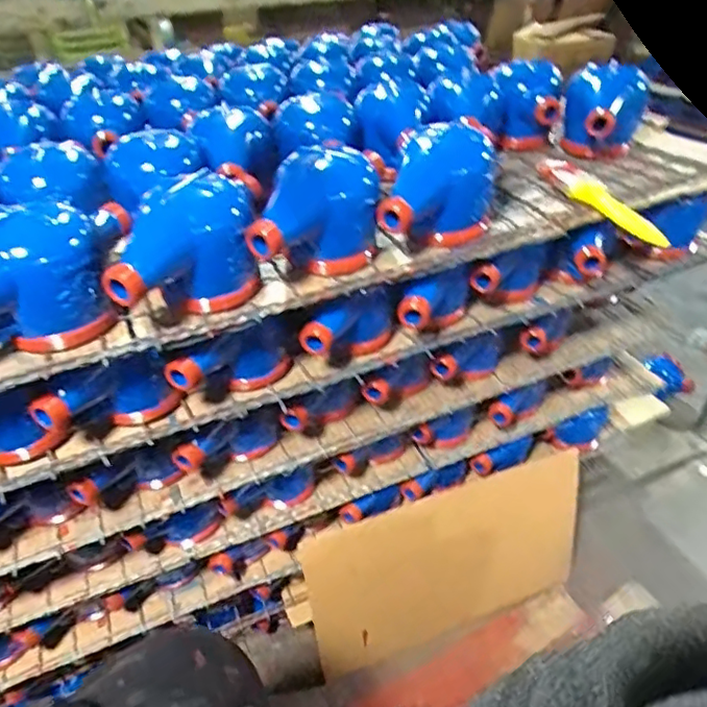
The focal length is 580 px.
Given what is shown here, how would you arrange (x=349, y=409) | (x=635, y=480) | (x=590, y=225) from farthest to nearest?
(x=635, y=480) → (x=349, y=409) → (x=590, y=225)

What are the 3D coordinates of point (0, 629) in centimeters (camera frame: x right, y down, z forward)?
(-34.3, 26.8, 56.4)

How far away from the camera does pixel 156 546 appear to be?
0.61 metres

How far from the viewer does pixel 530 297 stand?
617 mm

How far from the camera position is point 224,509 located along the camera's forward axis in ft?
1.91

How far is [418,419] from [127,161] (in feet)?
1.21

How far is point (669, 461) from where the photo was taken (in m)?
1.05

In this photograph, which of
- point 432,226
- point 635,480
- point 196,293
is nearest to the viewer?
point 196,293

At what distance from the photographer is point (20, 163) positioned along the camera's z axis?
473 millimetres

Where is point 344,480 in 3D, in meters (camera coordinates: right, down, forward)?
(-0.010, 0.146, 0.668)

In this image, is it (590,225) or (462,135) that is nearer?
(462,135)

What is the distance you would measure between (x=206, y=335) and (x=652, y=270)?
1.615 feet

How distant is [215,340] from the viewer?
450 mm

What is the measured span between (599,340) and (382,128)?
1.197 ft

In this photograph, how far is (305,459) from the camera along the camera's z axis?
57.9cm

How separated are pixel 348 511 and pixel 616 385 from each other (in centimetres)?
40.0

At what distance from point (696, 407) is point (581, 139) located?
70.5 cm

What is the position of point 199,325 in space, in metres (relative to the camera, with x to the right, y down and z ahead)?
(-0.113, -0.020, 0.426)

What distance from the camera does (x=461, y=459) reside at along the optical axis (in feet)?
2.31

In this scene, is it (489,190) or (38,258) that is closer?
(38,258)

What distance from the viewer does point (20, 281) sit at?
0.38 meters

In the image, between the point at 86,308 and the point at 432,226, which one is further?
the point at 432,226

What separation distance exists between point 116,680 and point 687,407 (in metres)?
1.12
